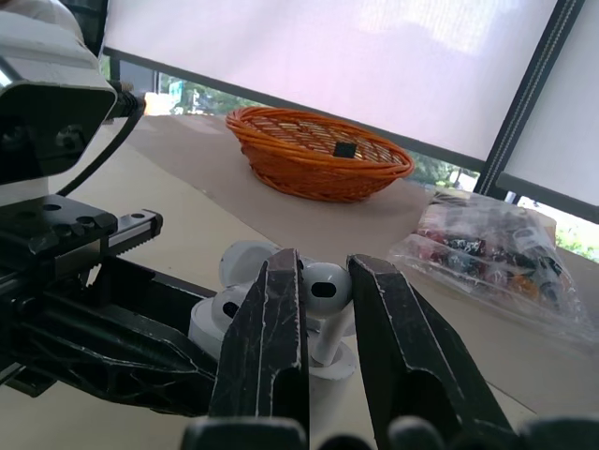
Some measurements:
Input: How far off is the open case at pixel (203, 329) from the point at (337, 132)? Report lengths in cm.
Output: 56.3 cm
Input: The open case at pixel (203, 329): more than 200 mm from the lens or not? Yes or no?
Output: no
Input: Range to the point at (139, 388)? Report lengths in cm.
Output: 10.0 cm
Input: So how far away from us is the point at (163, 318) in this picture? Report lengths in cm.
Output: 13.2 cm
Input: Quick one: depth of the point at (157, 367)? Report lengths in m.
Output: 0.096 m
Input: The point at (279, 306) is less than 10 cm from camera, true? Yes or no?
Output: yes
